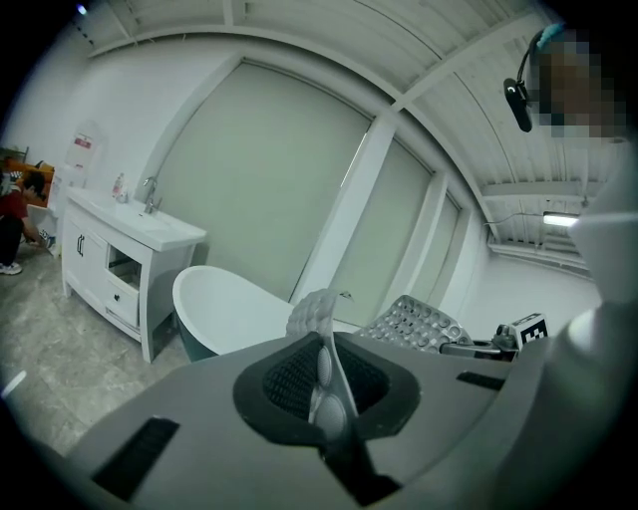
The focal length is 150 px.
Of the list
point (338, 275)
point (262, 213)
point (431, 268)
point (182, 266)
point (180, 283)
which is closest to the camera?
point (180, 283)

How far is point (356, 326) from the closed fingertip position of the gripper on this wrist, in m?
1.646

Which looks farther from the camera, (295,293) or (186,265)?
(295,293)

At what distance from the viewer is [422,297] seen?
180.1 cm

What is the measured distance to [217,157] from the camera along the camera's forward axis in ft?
3.075

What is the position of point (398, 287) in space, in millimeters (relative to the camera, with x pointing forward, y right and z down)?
(1498, 851, 330)

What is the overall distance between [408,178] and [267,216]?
154.7 cm

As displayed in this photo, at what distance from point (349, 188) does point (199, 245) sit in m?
1.285

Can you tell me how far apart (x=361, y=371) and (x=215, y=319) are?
3.128 ft

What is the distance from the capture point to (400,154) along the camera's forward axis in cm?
136.8

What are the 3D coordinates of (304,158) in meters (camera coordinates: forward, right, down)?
(1.131, -0.123, -0.825)

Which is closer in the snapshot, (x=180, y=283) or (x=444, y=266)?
(x=180, y=283)

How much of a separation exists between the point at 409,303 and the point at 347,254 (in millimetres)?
1069

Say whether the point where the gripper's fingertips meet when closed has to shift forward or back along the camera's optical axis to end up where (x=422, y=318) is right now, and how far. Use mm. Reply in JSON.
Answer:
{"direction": "forward", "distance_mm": 167}

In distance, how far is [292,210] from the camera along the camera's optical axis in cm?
118.4

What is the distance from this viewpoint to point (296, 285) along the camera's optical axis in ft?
4.244

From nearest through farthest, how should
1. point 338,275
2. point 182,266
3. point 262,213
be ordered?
point 182,266 → point 262,213 → point 338,275

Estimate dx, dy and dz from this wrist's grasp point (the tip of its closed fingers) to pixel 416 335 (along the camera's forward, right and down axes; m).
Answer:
(0.152, 0.195, 0.111)

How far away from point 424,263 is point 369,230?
965 mm

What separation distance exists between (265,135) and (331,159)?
1.960 feet

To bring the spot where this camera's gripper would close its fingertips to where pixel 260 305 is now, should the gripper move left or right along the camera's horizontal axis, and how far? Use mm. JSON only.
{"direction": "left", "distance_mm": 419}

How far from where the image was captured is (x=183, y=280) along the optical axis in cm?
53.1

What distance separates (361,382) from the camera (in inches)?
2.91

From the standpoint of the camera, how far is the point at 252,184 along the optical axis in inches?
41.76

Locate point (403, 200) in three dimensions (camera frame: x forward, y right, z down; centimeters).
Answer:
(146.0, 91.4, -61.3)

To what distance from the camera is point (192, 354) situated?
1.362ft
